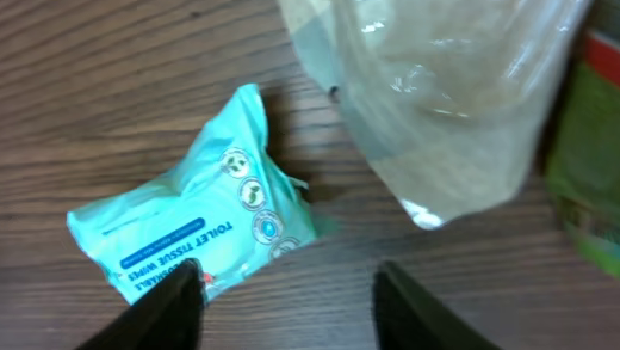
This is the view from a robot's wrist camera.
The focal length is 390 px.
Q1. Which side would I find the green packet at (x=608, y=169) on relative to my fingers, left or right?
A1. Right

Q2. in gripper frame, up/down to the green packet at (x=608, y=169)?
A2. Up by 0.6 inches

Q3. Where's the teal packet at (x=219, y=212) relative to the claw, left or right?
A3. Left

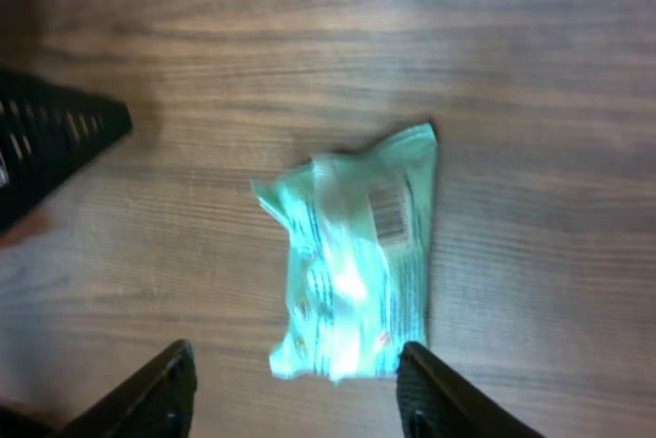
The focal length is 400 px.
Q4. Which side would I find the green packet on relative to my fingers, left or right?
A4. Right

Q5. in gripper frame, up/down to the green packet?
A5. Up by 0.4 inches

